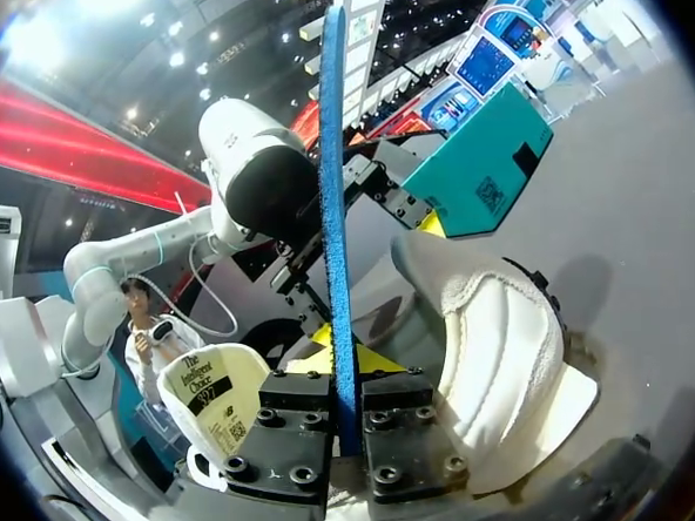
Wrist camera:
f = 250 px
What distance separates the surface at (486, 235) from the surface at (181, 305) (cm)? approx. 345 centimeters
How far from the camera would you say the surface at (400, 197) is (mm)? approx. 169 millimeters
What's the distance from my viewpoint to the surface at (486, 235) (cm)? approx. 33 centimeters
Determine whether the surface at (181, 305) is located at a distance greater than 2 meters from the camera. yes
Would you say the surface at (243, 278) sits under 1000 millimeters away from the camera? no
